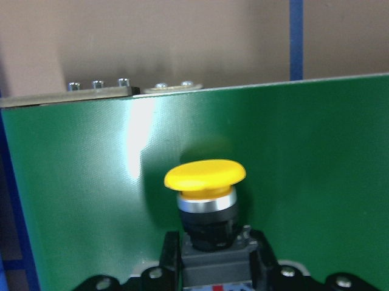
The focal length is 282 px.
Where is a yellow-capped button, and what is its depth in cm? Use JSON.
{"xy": [206, 176], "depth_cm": 13.6}
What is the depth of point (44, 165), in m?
0.16
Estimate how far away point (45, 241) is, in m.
0.17
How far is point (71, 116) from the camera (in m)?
0.16
